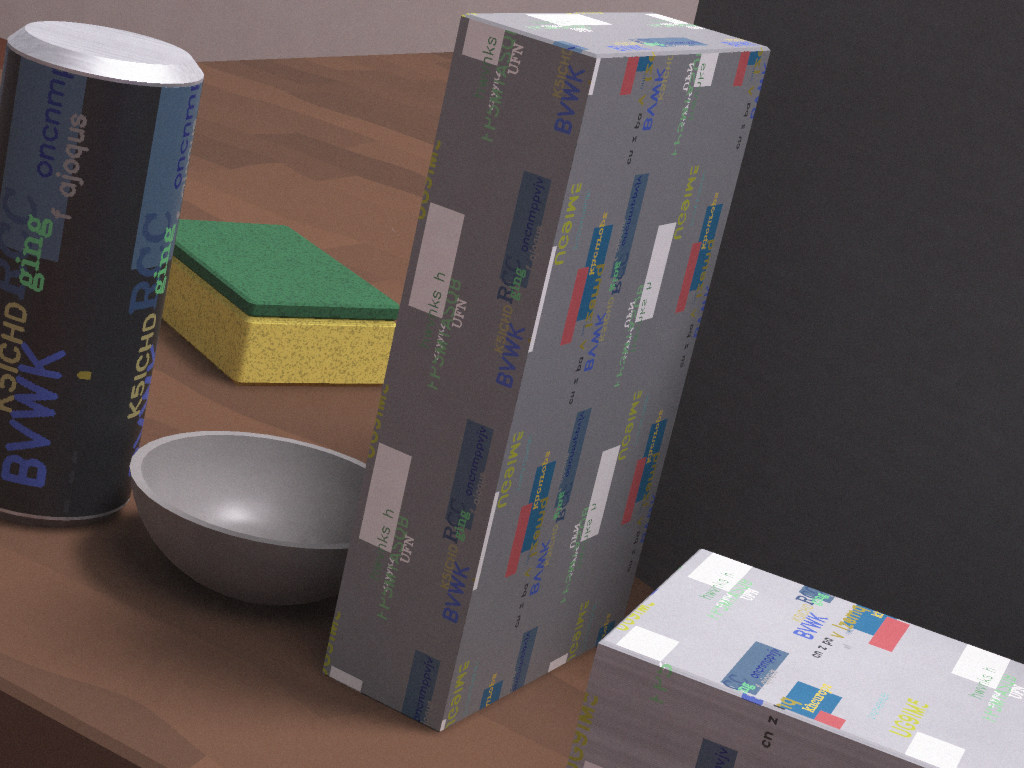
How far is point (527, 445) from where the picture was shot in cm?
50.2

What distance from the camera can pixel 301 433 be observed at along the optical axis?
69.6 centimetres

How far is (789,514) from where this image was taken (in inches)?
23.12

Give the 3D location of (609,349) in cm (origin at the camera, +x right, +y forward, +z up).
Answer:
(2.5, 52.3, 0.9)

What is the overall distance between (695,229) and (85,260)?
163mm

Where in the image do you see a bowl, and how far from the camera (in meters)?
(253,504), 0.603 meters

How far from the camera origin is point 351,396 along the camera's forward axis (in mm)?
743

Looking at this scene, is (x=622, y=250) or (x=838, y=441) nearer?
(x=622, y=250)

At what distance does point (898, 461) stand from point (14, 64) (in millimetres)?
257

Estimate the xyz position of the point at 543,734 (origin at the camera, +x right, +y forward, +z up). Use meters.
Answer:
(0.008, 0.528, -0.089)

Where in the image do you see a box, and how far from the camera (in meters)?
(538,350), 0.489 meters

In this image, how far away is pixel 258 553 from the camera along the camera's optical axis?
0.536 m

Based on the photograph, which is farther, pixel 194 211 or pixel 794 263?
pixel 194 211

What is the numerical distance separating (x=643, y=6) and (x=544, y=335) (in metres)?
3.703

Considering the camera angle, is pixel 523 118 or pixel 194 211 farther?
pixel 194 211

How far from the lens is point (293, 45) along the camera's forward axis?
4513 mm

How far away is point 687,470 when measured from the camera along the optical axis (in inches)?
24.47

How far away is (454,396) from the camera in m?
0.497

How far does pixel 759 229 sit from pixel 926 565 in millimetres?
112
